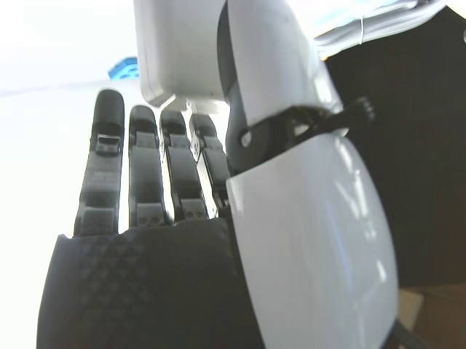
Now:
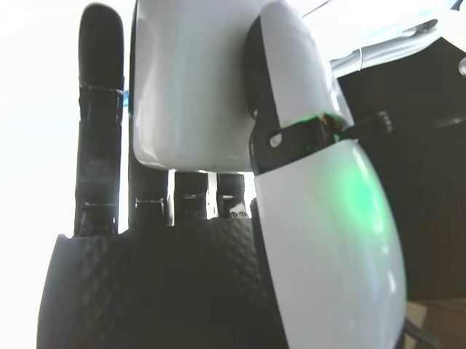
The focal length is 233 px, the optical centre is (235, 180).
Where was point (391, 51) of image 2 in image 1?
[393, 24]
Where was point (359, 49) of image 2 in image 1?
[360, 20]
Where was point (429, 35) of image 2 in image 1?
[432, 6]
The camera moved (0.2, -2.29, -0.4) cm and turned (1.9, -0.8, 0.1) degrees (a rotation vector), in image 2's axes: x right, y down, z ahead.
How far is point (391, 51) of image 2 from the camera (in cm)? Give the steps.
Match in image 1: (393, 24)
Lens distortion: too large to triangulate
Depth by eye: about 28.4 cm
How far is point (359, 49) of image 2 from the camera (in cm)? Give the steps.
Match in image 1: (360, 20)
Lens distortion: too large to triangulate
Depth by eye: about 28.2 cm
